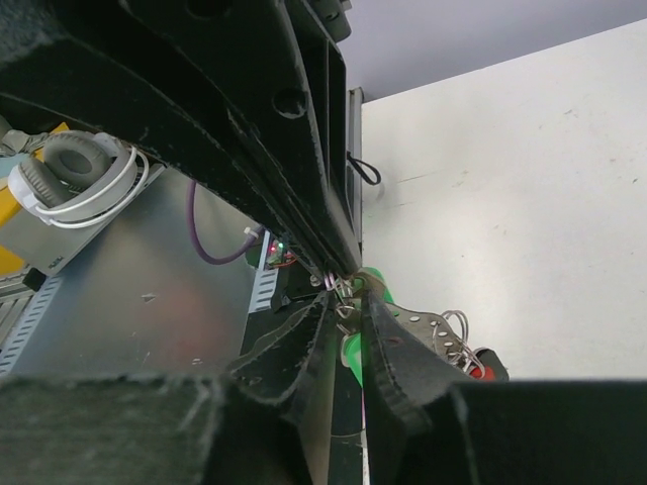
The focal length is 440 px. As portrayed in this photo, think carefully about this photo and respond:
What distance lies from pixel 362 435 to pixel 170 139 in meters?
0.294

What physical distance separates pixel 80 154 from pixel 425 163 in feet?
1.872

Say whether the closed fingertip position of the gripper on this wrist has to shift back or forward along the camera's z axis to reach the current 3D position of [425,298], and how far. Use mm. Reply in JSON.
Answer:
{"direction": "forward", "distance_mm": 245}

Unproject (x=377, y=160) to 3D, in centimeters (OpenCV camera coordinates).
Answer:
(7.0, -10.6, 55.8)

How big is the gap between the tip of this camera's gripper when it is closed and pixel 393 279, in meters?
0.280

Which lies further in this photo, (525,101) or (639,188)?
(525,101)

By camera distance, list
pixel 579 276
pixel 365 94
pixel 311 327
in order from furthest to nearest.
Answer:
pixel 365 94 > pixel 579 276 > pixel 311 327

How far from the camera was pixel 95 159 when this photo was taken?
0.743 meters

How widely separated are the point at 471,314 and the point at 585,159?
215 millimetres

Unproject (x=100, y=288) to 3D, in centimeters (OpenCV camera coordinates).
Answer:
(-29.9, 6.2, 60.4)

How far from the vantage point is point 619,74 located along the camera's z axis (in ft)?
1.640

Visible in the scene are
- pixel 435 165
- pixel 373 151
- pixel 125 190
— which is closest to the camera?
pixel 435 165

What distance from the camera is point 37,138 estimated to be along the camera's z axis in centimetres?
251.5

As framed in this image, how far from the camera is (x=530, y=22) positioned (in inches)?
25.23

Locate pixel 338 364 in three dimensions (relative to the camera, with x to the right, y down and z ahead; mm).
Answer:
(13, 107, 381)

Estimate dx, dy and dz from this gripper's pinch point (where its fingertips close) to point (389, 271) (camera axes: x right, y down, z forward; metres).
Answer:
(0.057, 0.010, 0.282)

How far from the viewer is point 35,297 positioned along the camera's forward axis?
2.141ft

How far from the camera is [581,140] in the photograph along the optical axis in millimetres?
449

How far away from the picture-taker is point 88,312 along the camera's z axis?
0.578 metres

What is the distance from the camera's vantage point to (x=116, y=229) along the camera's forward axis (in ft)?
2.260

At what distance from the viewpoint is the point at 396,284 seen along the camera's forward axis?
41.7 centimetres

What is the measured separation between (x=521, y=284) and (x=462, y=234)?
3.21 inches

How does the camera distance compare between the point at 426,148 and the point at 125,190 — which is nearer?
the point at 426,148

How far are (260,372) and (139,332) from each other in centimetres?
48.7

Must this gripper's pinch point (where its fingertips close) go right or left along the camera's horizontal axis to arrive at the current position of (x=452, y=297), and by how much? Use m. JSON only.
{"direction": "right", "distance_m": 0.107}

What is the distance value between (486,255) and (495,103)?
25.1 cm

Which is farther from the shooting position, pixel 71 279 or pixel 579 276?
pixel 71 279
